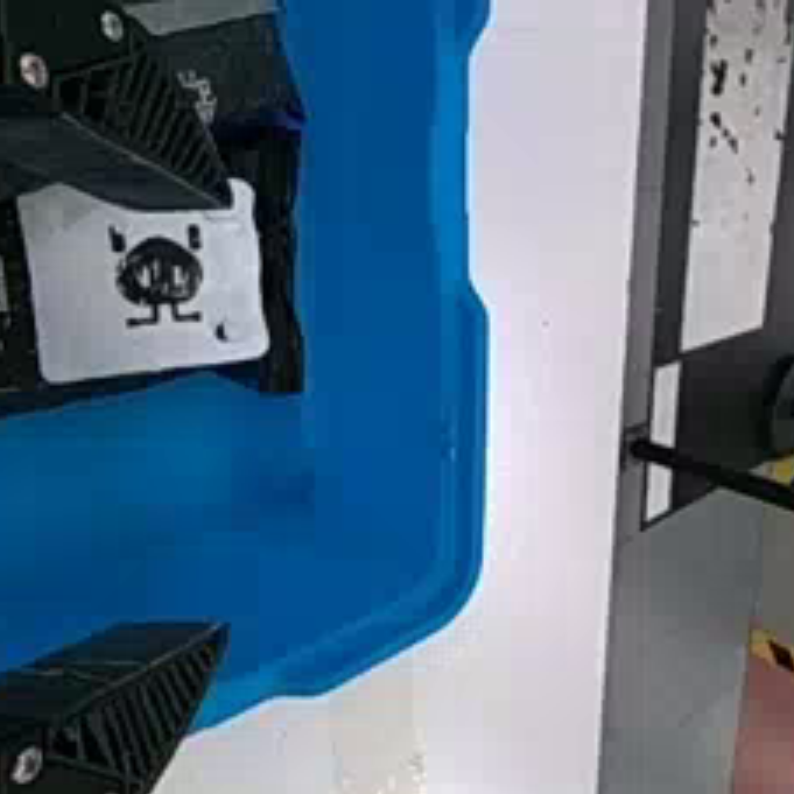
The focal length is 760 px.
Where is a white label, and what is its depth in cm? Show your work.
Position in the image: (145, 274)
Edges: (32, 288), (261, 259)
Apparent size = sqrt((261 - 32)^2 + (288 - 259)^2) = 231 px
Real size: about 5.9 cm
Depth = focal length * real size / apparent size = 760 * 5.9 / 231 = 19.4 cm
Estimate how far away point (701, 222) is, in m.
1.813
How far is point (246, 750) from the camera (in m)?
0.324
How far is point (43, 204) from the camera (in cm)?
18.1
